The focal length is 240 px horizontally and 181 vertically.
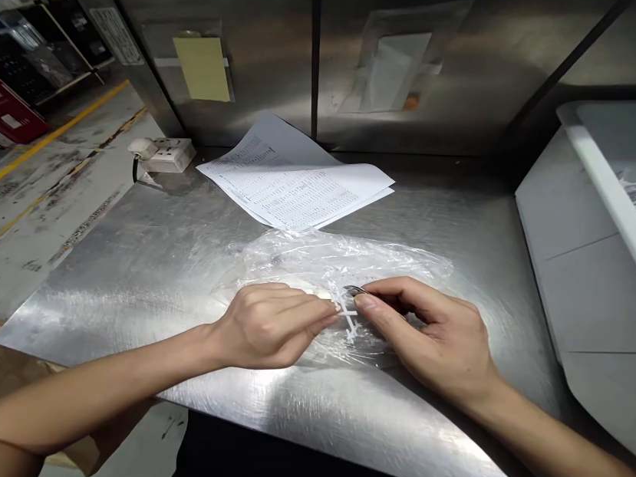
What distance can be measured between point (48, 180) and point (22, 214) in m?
0.42

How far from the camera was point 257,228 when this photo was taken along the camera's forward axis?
1.169 feet

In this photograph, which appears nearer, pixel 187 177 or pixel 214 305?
pixel 214 305

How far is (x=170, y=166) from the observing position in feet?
1.35

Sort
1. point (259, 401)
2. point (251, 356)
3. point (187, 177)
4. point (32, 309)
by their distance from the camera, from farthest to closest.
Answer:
point (187, 177)
point (32, 309)
point (259, 401)
point (251, 356)

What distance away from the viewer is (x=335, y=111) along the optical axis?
0.39 m

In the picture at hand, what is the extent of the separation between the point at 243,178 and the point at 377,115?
0.781 ft

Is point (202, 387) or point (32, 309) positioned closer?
point (202, 387)

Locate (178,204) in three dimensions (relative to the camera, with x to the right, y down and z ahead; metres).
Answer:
(-0.245, -0.080, 0.381)

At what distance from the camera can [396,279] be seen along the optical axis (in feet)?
0.73

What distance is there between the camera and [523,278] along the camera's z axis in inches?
13.30

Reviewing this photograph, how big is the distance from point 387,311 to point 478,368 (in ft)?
0.24

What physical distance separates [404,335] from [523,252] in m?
0.26

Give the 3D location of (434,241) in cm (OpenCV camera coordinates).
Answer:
(14.8, 0.7, 36.2)

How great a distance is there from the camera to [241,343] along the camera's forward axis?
0.614 feet

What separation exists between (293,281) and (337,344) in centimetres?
10.3

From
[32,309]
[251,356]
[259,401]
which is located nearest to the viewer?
[251,356]

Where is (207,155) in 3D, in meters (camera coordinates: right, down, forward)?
(-0.225, -0.225, 0.462)

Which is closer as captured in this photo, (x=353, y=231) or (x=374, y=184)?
(x=353, y=231)

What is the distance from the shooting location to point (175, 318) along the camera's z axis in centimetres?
26.2

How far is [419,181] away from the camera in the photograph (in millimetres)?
434

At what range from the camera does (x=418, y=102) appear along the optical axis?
0.38 m

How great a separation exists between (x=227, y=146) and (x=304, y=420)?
0.57 meters
